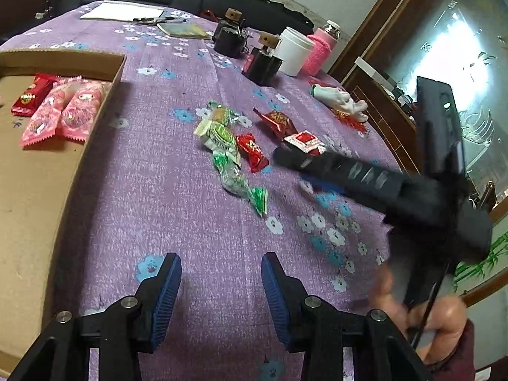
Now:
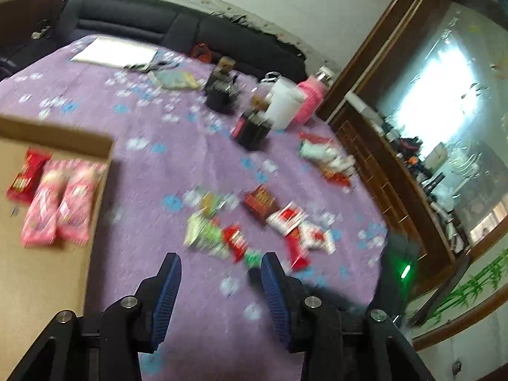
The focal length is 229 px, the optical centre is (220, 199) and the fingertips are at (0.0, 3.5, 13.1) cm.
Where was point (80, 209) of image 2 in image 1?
[86, 110]
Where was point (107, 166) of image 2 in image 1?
[116, 81]
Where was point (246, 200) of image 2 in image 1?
[260, 120]
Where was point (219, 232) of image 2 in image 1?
[233, 137]
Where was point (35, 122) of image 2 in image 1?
[46, 50]
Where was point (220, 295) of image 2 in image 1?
[236, 200]
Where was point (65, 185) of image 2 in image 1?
[72, 95]
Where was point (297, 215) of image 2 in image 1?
[314, 139]
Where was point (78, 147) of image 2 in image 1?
[87, 69]
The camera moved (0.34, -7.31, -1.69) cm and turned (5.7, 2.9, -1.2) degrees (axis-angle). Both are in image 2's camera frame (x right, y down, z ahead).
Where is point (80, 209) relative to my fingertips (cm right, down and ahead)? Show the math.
Same point in image 1: (86, 110)
Lens distortion: too large to triangulate
Depth by eye ≈ 18.4 cm
Right of the camera ≈ -13.0 cm
Down from the camera ≈ 0.9 cm
From the fingertips = (right, down, depth) - fingertips = (-13.0, 0.9, 18.4) - (0.0, 3.5, 13.1) = (-13.0, -2.6, 5.3) cm
Between the fingers? no
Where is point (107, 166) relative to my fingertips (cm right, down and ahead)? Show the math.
Same point in image 1: (116, 81)
Lens distortion: too large to triangulate
Depth by eye ≈ 20.4 cm
Right of the camera ≈ -11.1 cm
Down from the camera ≈ -3.2 cm
From the fingertips = (right, down, depth) - fingertips = (-11.1, -3.2, 20.4) - (0.0, 3.5, 13.1) = (-11.1, -6.7, 7.3) cm
Between the fingers? no
